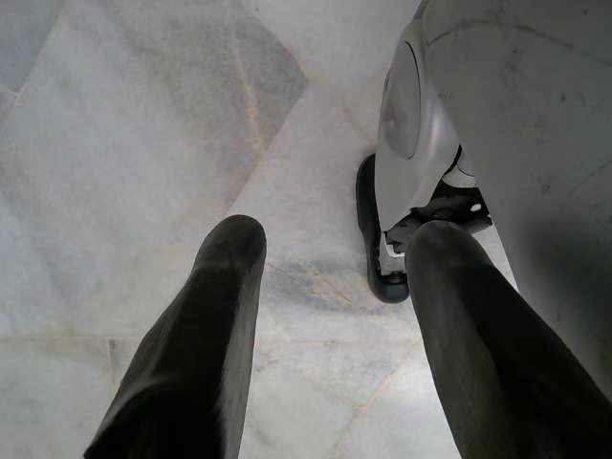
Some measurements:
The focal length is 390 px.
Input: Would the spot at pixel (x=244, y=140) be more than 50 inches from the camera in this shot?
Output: no
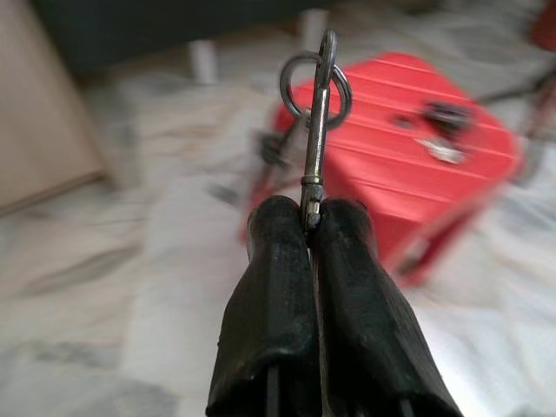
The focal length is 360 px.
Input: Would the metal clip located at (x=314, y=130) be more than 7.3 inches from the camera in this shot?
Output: no
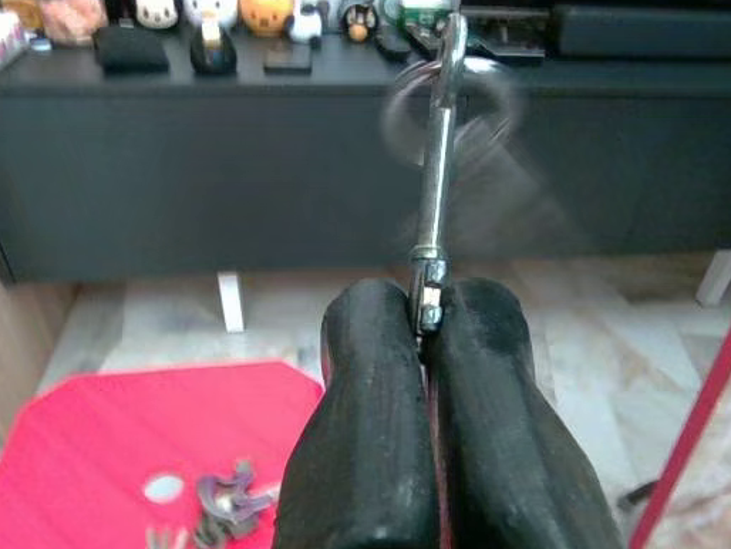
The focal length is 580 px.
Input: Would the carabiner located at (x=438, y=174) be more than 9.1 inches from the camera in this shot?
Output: no
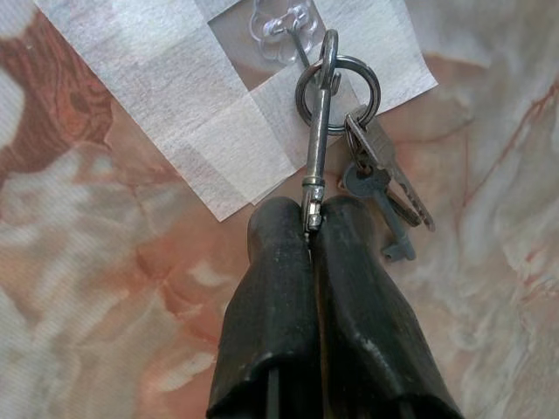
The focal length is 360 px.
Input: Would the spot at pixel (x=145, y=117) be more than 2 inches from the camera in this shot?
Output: yes
